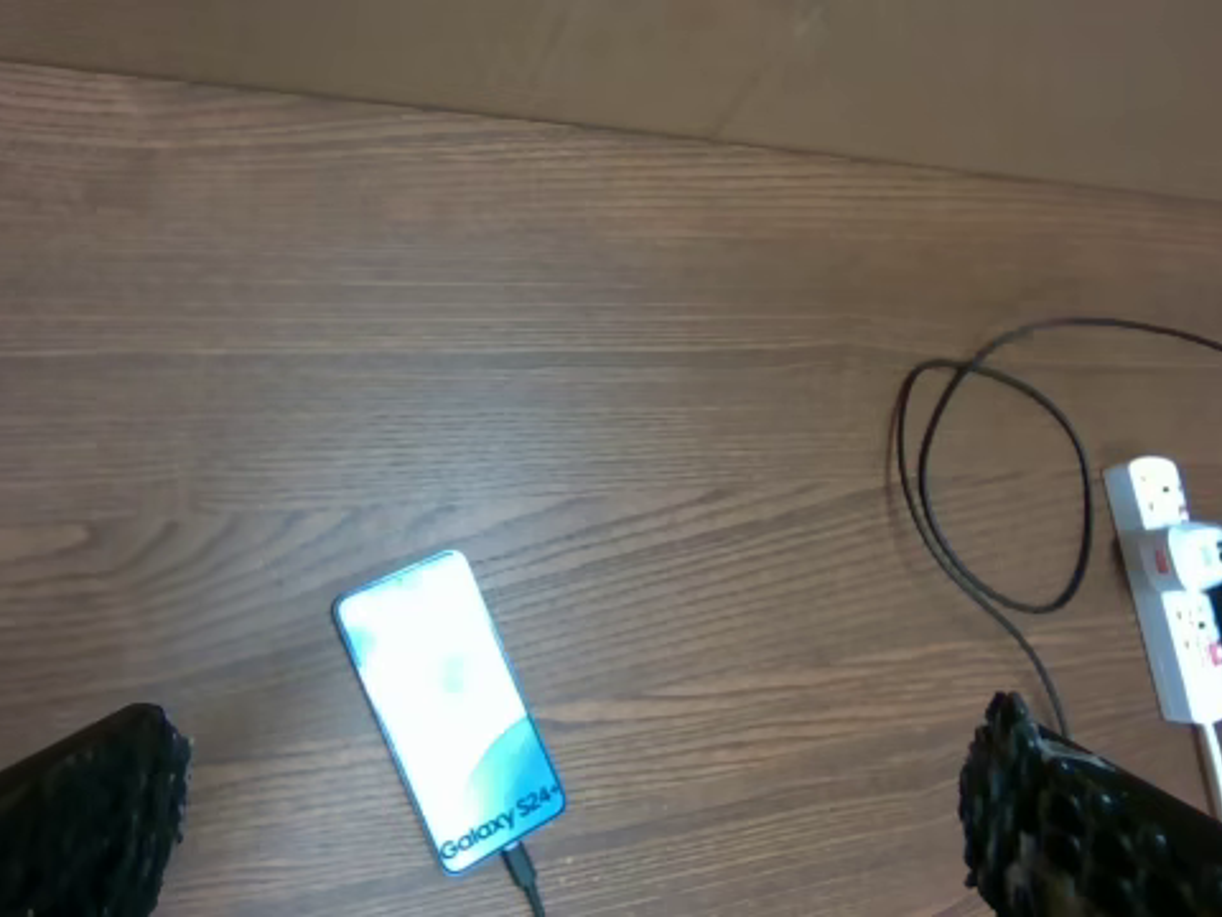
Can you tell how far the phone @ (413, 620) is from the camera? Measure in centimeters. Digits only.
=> 44.9
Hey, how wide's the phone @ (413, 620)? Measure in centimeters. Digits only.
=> 7.2
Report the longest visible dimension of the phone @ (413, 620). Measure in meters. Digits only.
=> 0.157
